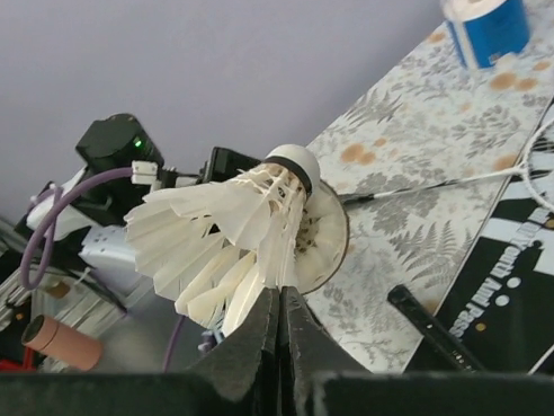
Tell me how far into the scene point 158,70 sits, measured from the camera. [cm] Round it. I'd estimate 78 cm.
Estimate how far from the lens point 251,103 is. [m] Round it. I'd estimate 0.87 m.
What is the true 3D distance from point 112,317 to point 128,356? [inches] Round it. Around 6 in, point to point.
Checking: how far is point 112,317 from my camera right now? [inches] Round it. Looks like 36 in.
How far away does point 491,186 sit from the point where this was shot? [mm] It's about 590 mm away.
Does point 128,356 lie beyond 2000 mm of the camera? no
